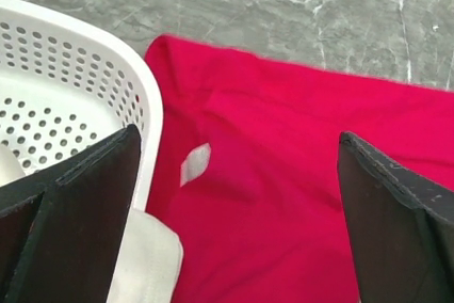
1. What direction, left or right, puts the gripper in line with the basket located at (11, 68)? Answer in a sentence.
Aligning the TCP with the basket located at (11, 68) requires a shift to the left.
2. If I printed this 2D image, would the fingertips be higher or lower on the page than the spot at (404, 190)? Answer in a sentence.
The fingertips are higher in the 2D image.
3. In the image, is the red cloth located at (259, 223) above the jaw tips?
No.
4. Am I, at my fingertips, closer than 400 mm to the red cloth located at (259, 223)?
Yes
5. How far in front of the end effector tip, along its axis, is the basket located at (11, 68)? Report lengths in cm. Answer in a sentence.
Along where the gripper points, the separation between its tips and the basket located at (11, 68) is 15.4 cm.
